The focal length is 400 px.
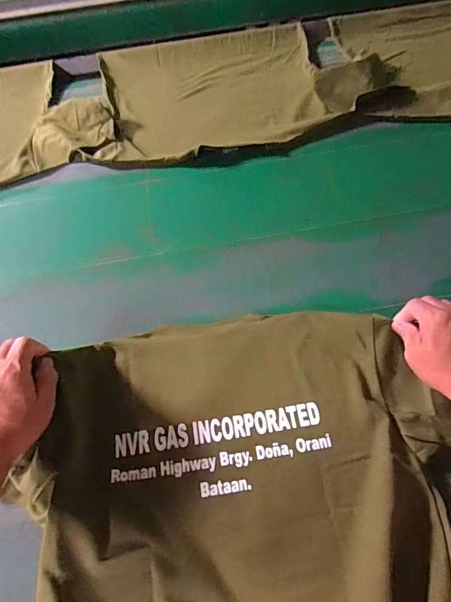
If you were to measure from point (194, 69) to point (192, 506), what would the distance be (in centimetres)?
94.3

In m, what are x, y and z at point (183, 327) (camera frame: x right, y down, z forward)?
(-0.063, 0.039, 0.594)

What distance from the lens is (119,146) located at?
818 millimetres

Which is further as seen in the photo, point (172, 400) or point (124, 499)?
point (172, 400)

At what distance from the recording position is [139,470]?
0.490m

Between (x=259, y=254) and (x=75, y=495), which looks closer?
(x=75, y=495)

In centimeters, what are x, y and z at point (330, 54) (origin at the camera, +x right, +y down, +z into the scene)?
(25.1, -58.9, 94.4)

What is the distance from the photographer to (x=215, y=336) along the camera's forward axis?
57.0cm

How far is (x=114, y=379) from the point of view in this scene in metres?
0.542

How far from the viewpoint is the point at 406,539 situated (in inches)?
17.72

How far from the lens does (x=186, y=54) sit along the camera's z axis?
38.37 inches

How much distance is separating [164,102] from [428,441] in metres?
0.862

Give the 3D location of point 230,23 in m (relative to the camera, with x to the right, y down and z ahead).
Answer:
(0.016, -0.930, 1.328)

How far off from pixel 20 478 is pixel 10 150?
698 millimetres

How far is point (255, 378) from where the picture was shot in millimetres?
538

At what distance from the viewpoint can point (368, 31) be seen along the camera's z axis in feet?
3.206

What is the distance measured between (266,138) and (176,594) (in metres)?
0.762

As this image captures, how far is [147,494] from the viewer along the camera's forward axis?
1.575 ft

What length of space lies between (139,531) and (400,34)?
116.8 centimetres

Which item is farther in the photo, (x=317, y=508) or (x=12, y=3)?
(x=12, y=3)

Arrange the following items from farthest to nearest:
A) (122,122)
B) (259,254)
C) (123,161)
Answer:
1. (122,122)
2. (123,161)
3. (259,254)

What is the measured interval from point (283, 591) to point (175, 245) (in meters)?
0.499

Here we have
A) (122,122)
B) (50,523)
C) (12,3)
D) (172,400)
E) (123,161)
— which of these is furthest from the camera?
(12,3)
